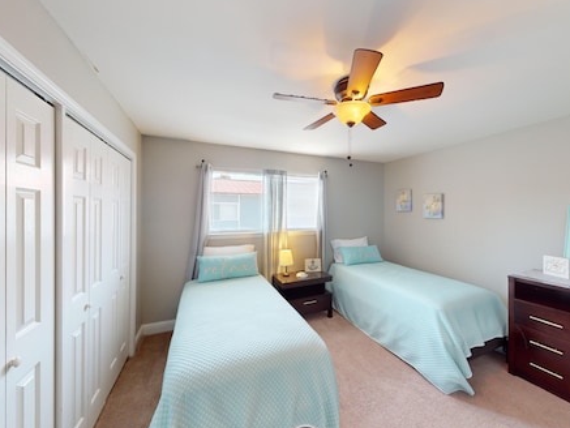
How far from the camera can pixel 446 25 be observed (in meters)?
1.11

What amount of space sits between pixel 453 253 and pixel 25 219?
392 cm

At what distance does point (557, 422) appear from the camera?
1.65 meters

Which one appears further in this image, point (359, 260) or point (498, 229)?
point (359, 260)

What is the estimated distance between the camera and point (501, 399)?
6.09ft

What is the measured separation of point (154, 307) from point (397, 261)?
3557 mm

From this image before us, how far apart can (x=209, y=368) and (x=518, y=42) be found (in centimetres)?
239

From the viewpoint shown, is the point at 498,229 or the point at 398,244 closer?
the point at 498,229

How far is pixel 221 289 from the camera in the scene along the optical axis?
261 centimetres

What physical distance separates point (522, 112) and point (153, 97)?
3.15 metres

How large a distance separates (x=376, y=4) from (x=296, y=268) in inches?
125

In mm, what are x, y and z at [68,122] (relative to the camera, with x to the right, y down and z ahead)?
(-1175, -505, 1425)

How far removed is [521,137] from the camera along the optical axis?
2435 millimetres

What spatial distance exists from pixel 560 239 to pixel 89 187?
3.89 metres

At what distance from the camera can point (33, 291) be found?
1189mm

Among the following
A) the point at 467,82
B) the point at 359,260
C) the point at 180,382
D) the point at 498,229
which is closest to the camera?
the point at 180,382

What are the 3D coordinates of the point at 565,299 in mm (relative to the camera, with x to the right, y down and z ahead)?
(2457, 746, 2037)

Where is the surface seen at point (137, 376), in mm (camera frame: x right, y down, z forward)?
(-1279, 1431, 2290)

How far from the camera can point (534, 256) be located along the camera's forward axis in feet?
7.75

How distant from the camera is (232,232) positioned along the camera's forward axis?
11.2 ft

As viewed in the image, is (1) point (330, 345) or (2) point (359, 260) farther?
(2) point (359, 260)

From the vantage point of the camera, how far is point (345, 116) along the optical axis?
1.54 m

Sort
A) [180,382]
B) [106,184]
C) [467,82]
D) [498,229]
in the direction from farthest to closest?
1. [498,229]
2. [106,184]
3. [467,82]
4. [180,382]
